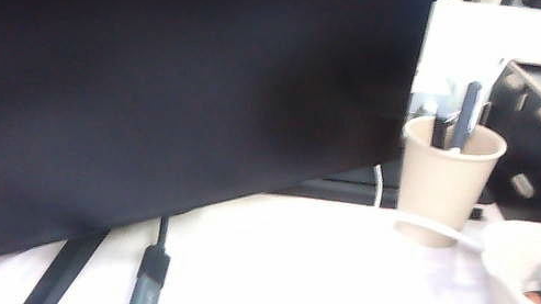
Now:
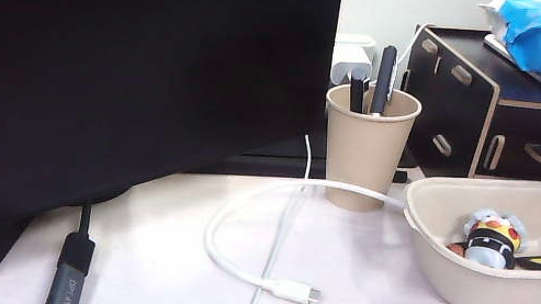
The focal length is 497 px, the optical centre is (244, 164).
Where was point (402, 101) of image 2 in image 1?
[484, 138]
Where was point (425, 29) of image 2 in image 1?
[510, 63]
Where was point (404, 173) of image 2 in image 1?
[479, 210]
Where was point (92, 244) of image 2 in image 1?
[168, 258]
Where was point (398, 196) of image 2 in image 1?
[474, 236]
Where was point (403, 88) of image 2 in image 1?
[482, 121]
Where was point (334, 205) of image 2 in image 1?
[404, 237]
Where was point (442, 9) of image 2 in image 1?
[528, 43]
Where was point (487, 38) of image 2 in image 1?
out of view
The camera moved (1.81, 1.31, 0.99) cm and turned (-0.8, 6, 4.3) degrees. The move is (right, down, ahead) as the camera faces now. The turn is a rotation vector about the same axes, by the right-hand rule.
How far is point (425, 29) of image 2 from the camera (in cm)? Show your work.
Same point in image 1: (510, 63)
Lens distortion: small
With the camera's turn undone = (510, 63) rotated by (0.8, -6, -4.3) degrees = (439, 44)
Disparity in y = 44 − 29 = 15 px
Pixels from centre = 44 − 164 = -120 px
Depth = (focal length × move down − pixels from centre × move ahead) / disparity = (497 × 1.31 − (-120) × 0.99) / 15 = (651.07 − (-118.8)) / 15 = 769.87 / 15 = 51.3 cm
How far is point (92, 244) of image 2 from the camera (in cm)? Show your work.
Same point in image 1: (168, 258)
Lens distortion: small
With the camera's turn undone = (168, 258) rotated by (0.8, -6, -4.3) degrees = (121, 260)
Disparity in x = 121 − 92 = 29 px
Pixels from centre = 121 − 244 = -123 px
Depth = (focal length × move right − pixels from centre × move ahead) / disparity = (497 × 1.81 − (-123) × 0.99) / 29 = (899.57 − (-121.77)) / 29 = 1021.34 / 29 = 35.2 cm
